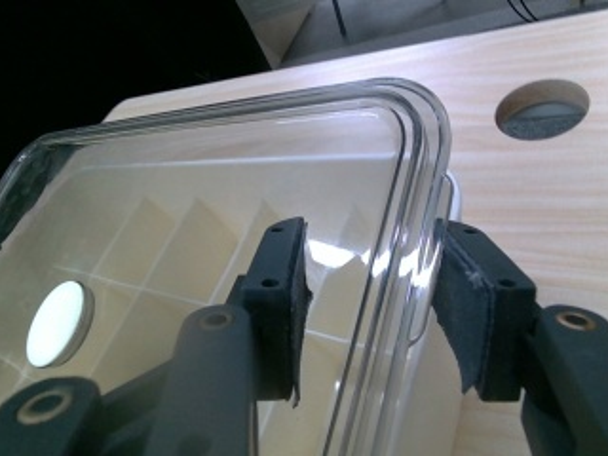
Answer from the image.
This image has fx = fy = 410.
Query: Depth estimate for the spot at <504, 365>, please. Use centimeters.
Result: About 7.4 centimeters.
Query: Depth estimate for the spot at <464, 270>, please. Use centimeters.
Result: About 8.2 centimeters.
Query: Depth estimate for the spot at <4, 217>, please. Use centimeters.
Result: About 28.6 centimeters.
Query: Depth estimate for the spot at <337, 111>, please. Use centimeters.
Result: About 16.8 centimeters.
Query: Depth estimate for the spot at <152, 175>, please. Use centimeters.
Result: About 26.3 centimeters.
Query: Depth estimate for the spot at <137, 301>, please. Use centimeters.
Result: About 23.4 centimeters.
